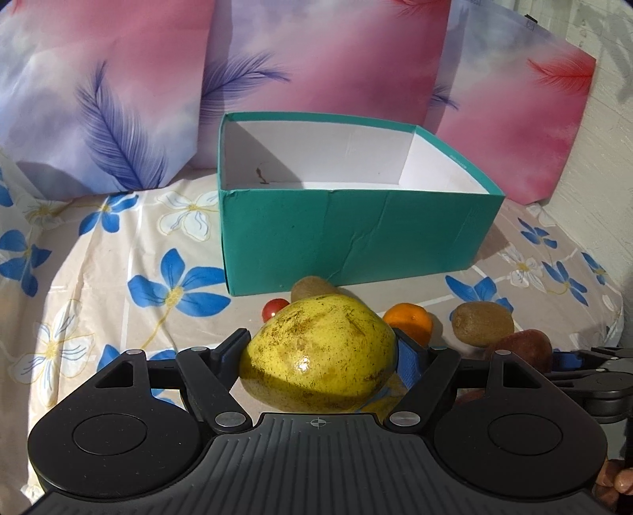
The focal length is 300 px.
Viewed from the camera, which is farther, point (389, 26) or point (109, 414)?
point (389, 26)

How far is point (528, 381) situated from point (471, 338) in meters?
0.187

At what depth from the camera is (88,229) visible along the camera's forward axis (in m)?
0.294

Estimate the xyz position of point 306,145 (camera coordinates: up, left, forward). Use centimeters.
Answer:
(15.9, 1.4, 38.2)

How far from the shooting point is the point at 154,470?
0.040m

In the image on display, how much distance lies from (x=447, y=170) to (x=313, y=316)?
337 millimetres

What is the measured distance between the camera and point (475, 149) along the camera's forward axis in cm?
51.7

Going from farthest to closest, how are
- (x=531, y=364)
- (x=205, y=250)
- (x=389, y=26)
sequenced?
(x=389, y=26) > (x=205, y=250) > (x=531, y=364)

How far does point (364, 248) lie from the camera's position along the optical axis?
25.1 centimetres

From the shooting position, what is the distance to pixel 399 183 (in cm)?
45.6

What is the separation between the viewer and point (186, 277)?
26.8 centimetres

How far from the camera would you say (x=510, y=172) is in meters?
0.508

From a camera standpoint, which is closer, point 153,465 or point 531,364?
point 153,465

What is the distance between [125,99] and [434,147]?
1.423 feet

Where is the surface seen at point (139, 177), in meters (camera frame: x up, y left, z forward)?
(0.118, 0.249, 0.351)

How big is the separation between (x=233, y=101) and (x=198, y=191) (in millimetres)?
141

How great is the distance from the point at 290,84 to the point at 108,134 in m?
0.267

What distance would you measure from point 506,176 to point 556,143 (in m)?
0.146

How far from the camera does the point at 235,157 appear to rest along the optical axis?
1.212 ft

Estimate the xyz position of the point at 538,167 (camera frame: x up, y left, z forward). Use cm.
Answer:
(19.8, -46.9, 47.2)

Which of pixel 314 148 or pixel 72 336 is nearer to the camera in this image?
pixel 72 336

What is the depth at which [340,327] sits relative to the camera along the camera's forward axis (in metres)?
0.112

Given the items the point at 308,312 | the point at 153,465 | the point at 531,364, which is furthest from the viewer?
the point at 531,364
